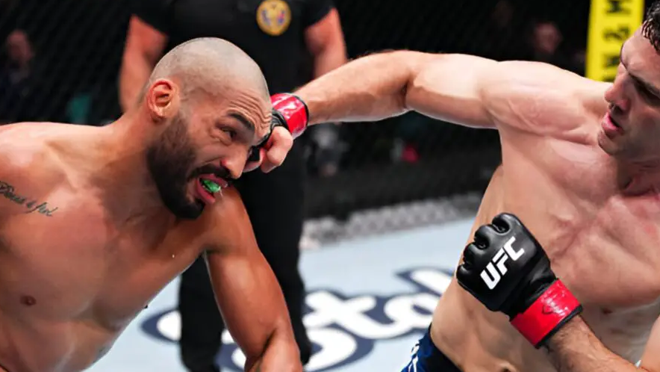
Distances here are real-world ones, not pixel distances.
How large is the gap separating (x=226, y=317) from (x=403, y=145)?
318 centimetres

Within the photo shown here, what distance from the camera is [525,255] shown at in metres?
1.60

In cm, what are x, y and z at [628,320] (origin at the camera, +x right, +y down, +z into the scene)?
(53, 24, 172)

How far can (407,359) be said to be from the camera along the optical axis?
3.18 meters

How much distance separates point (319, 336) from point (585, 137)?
1.79 m

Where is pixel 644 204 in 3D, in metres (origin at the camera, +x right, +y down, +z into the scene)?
(0.55, 0.03, 1.67)

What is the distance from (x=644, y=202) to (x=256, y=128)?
694mm

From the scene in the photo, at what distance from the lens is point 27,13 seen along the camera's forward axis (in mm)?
4001

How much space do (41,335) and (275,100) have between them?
0.60 m

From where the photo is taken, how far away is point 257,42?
8.25 ft

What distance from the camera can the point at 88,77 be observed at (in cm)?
417

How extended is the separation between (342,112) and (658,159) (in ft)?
2.04

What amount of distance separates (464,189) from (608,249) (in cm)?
329

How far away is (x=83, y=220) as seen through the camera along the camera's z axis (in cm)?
156

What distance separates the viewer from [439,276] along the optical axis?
12.9ft

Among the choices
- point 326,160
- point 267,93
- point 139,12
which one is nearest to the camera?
point 267,93

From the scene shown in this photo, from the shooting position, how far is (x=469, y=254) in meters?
1.62

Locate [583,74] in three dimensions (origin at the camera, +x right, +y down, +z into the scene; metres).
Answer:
(1.40, -0.62, 5.32)

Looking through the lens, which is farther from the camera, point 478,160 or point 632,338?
point 478,160

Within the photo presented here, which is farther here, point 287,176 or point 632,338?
point 287,176

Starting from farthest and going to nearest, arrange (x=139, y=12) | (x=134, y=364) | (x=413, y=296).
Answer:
(x=413, y=296)
(x=134, y=364)
(x=139, y=12)

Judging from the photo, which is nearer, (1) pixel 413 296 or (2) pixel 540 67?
(2) pixel 540 67

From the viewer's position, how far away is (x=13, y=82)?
3.96m
